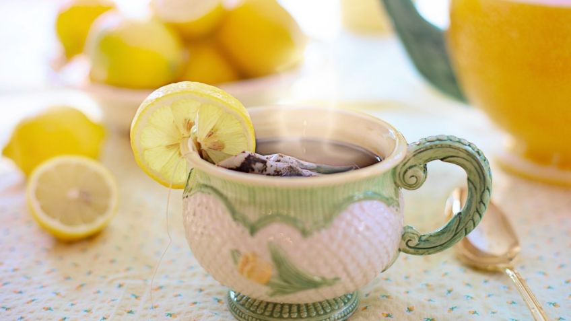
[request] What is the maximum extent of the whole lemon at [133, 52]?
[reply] 6.9 cm
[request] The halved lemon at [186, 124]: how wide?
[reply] 5.9 cm
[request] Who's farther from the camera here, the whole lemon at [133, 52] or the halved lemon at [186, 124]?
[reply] The whole lemon
